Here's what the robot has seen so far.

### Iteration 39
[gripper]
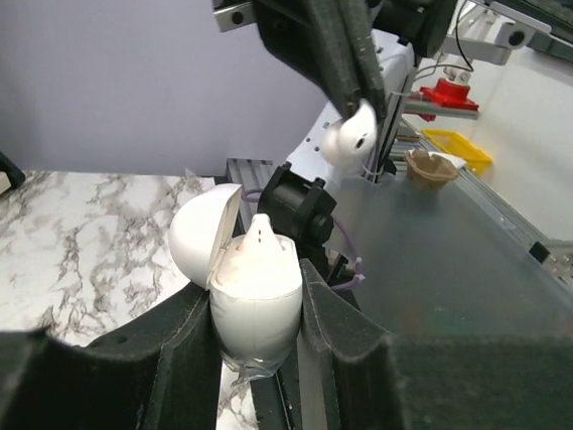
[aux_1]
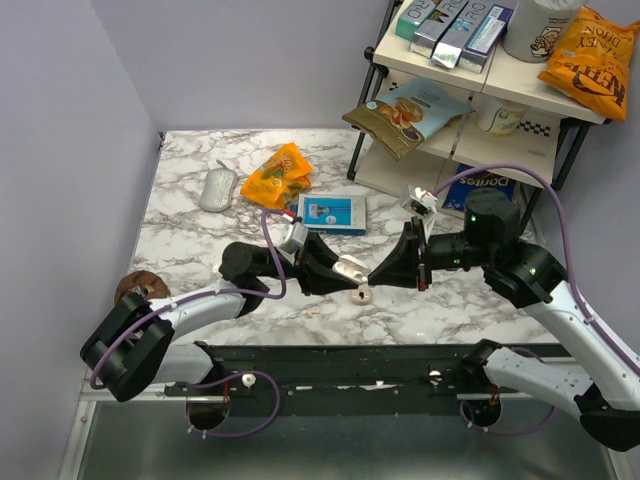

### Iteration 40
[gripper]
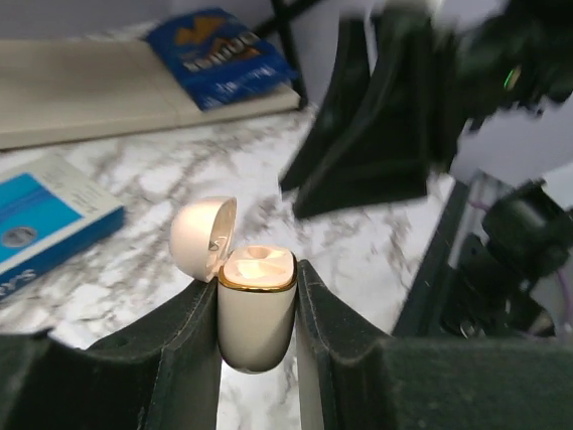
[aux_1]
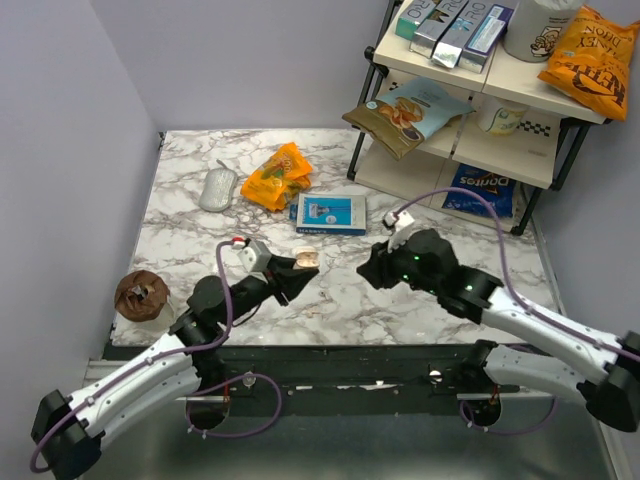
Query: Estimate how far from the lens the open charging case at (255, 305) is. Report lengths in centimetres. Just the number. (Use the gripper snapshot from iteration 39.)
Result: 9.8
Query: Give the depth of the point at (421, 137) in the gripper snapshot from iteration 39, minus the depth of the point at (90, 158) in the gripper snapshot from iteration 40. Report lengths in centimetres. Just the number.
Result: 61.4
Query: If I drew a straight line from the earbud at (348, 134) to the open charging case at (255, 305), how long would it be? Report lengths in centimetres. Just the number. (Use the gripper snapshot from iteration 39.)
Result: 6.6
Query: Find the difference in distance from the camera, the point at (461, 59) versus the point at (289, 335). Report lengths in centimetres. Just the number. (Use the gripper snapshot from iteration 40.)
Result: 9.7
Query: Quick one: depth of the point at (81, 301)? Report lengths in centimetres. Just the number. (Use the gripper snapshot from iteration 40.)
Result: 35.3
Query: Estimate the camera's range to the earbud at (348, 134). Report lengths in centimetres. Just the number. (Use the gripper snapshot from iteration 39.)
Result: 13.1
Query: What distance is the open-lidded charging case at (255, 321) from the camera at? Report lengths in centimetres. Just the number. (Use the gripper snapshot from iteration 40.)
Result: 10.6
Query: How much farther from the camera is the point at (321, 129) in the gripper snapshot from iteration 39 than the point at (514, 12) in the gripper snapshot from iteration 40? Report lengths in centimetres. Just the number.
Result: 23.5
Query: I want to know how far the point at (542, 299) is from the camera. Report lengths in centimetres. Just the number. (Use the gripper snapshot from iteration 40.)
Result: 53.7
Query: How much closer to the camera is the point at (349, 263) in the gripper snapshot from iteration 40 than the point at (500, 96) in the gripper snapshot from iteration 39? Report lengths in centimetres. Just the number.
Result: 227.0
